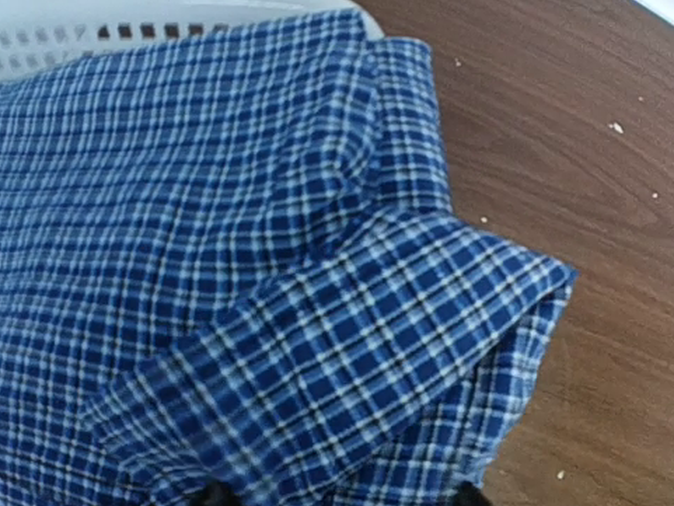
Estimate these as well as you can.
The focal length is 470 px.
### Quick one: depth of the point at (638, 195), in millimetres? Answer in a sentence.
The point at (638, 195) lies at roughly 278 mm from the camera.

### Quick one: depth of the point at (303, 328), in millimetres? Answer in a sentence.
The point at (303, 328) lies at roughly 91 mm from the camera.

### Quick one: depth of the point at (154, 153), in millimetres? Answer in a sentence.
The point at (154, 153) lies at roughly 150 mm from the camera.

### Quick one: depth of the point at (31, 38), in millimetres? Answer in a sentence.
The point at (31, 38) lies at roughly 165 mm from the camera.

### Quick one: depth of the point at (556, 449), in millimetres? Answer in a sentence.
The point at (556, 449) lies at roughly 228 mm from the camera.

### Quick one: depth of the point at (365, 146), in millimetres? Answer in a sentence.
The point at (365, 146) lies at roughly 120 mm from the camera.

